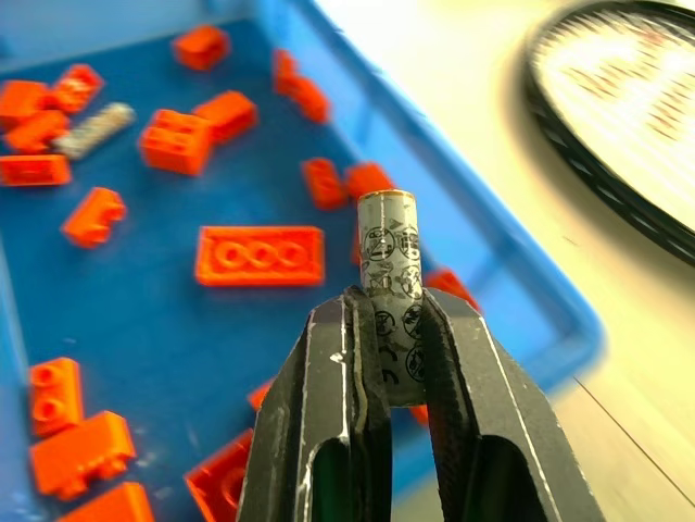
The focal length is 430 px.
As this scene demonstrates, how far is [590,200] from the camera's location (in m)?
0.272

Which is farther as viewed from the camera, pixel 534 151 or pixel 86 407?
pixel 534 151

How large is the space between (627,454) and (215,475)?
0.179 m

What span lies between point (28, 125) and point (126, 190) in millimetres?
69

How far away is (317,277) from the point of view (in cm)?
21.3

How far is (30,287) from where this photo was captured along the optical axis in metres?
0.207

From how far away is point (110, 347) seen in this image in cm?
19.6

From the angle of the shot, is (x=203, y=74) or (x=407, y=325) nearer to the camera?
(x=407, y=325)

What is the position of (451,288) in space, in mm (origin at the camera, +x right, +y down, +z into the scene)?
(53, 13, 212)

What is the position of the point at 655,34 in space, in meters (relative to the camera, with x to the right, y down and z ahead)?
(0.264, -0.194, 0.358)

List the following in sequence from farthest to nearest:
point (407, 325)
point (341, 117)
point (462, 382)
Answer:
point (341, 117), point (407, 325), point (462, 382)

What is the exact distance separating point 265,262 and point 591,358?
15.0 centimetres

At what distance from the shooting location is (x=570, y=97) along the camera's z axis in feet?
1.022

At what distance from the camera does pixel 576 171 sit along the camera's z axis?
11.08 inches

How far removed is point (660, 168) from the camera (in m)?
0.279

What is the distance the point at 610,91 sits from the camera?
319 millimetres

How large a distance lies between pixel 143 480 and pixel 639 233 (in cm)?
29.7

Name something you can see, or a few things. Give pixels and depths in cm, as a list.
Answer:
- battery [389,261]: 9.5 cm
